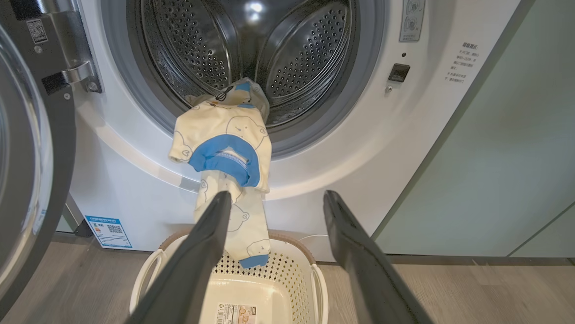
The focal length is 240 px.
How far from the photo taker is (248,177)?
357mm

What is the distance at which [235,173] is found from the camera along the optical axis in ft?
1.15

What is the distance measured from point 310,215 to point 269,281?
0.689ft

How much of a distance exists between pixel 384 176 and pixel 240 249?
0.32m

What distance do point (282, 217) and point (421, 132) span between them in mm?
286

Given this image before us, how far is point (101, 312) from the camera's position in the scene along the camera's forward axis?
459 millimetres

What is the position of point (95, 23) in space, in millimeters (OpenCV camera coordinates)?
(-228, -164, 263)

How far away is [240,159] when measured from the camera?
1.177ft

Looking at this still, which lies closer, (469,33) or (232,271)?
(469,33)

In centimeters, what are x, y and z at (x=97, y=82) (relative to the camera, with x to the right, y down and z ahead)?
(-25.8, -10.7, 30.6)

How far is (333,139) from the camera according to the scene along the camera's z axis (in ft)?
1.28

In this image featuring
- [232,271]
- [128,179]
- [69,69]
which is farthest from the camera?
[232,271]

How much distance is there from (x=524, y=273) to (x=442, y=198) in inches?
22.80

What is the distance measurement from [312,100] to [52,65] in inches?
13.23

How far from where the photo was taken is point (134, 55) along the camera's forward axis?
293 mm

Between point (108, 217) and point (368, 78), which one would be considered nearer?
point (368, 78)

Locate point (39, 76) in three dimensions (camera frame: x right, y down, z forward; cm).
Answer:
(-26.1, -9.0, 22.8)

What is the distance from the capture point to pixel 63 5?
0.24 m

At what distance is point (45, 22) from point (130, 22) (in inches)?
3.31

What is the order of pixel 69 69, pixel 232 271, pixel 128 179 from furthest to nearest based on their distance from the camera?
pixel 232 271 > pixel 128 179 > pixel 69 69

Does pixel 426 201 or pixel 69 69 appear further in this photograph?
pixel 426 201

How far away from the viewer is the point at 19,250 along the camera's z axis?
7.13 inches

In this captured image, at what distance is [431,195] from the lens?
1.506 ft
